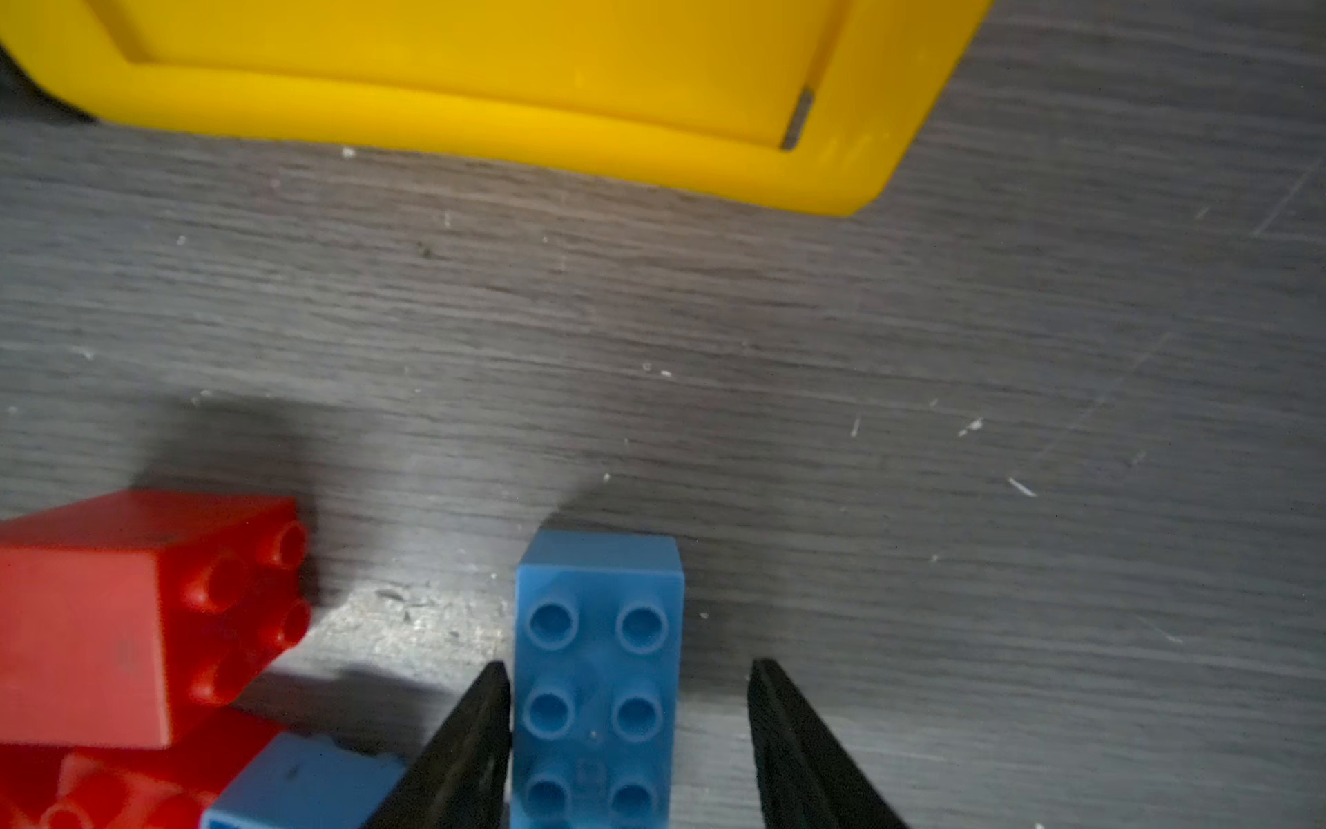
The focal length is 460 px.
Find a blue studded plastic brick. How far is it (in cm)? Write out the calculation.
Pixel: (601, 585)
Edge pixels: (514, 679), (677, 683)
Apparent size = sqrt((677 - 514)^2 + (683 - 679)^2) = 163 px
Actual size: about 3.0 cm
Depth = focal length * actual size / apparent size = 460 * 3.0 / 163 = 8.5 cm
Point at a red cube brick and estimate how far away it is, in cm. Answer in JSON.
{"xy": [149, 585], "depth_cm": 7.4}
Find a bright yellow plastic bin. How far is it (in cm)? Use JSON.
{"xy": [766, 101], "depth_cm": 6.0}
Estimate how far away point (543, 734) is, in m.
0.08
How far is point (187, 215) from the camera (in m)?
0.10
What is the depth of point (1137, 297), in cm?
9.8
